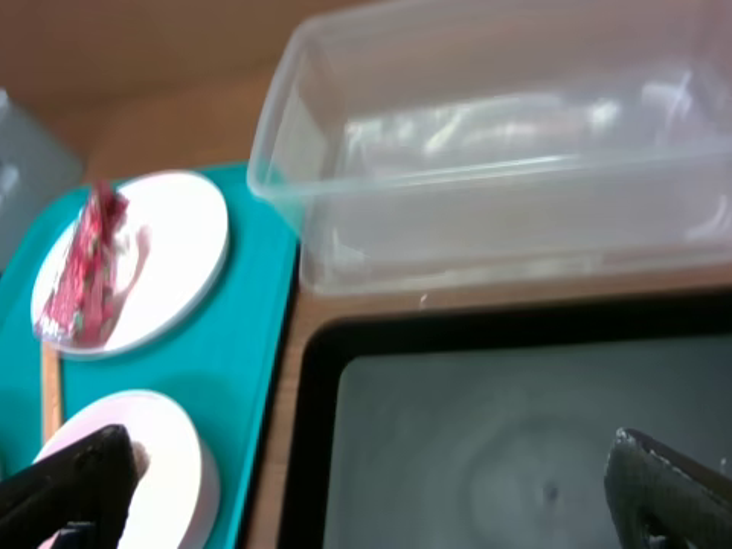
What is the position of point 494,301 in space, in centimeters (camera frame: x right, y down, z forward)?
(8.7, 1.8, 33.2)

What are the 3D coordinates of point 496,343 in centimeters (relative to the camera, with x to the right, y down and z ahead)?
(8.1, 4.3, 30.8)

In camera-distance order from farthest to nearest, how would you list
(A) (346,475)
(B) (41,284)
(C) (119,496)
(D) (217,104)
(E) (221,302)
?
(D) (217,104) > (B) (41,284) > (E) (221,302) > (A) (346,475) > (C) (119,496)

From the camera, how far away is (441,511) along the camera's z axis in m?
0.267

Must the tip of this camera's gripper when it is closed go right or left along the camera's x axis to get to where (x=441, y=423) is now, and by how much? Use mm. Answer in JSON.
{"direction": "right", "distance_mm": 45}

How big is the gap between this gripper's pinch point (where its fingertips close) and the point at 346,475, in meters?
0.215

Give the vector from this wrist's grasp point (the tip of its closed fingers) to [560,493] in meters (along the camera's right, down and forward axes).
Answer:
(0.101, 0.079, 0.161)

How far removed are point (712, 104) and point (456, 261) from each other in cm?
22.6

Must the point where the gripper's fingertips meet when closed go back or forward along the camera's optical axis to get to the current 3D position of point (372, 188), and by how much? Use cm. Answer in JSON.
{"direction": "forward", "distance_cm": 18.5}

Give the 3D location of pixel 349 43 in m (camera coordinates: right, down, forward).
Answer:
(-0.013, -0.185, 0.394)

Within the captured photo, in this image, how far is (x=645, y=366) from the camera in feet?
0.919

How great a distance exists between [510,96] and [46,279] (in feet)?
1.431

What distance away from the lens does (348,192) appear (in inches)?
11.38

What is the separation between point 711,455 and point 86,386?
0.416 meters

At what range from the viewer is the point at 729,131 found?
34.0 centimetres

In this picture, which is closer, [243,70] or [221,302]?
[221,302]

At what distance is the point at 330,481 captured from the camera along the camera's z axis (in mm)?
293

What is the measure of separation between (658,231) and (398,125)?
0.231 m

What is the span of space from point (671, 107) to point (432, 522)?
0.348 m

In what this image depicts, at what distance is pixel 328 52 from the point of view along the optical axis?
1.317ft

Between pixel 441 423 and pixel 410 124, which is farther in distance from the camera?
pixel 410 124

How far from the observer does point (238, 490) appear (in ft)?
0.974

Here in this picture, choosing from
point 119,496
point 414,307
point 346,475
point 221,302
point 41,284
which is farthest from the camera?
point 41,284

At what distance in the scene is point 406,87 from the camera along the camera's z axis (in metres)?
0.427

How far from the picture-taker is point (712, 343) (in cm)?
27.7

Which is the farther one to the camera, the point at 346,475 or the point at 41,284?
the point at 41,284

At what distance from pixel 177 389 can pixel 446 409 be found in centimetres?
19.6
